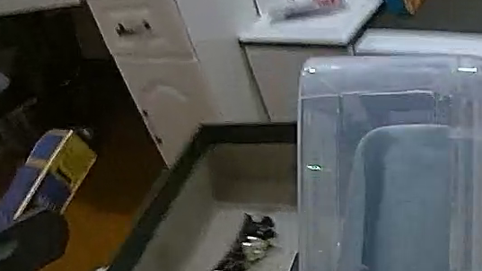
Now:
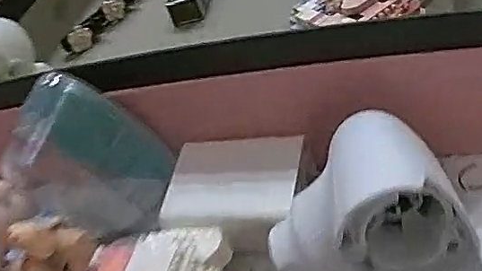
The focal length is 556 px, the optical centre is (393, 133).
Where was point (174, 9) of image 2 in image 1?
out of view
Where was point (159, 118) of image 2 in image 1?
out of view
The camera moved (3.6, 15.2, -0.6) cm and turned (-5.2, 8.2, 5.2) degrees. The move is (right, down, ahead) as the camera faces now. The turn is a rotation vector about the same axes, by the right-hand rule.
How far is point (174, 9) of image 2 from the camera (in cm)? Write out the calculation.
Same point in image 1: out of view, so can't triangulate
Depth ~ 29.1 cm
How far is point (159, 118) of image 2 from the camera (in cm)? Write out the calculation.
Same point in image 1: out of view, so can't triangulate
Depth ~ 19.7 cm
